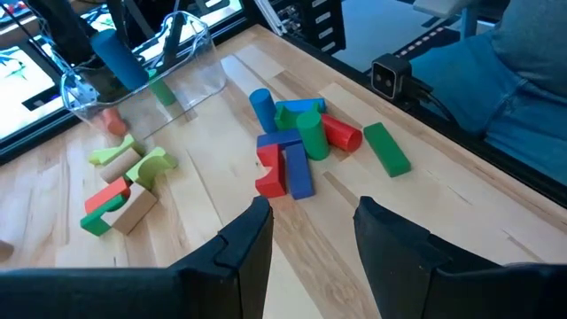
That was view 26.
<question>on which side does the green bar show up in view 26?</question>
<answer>Right.</answer>
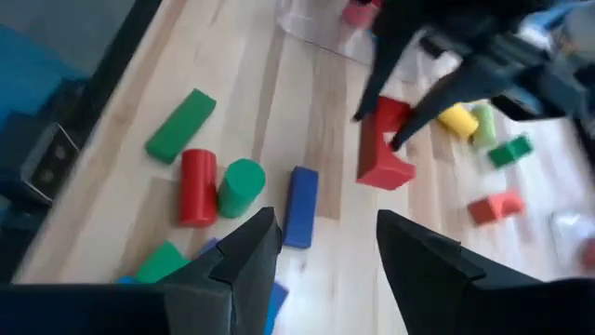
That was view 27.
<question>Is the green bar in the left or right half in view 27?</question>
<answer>Left.</answer>
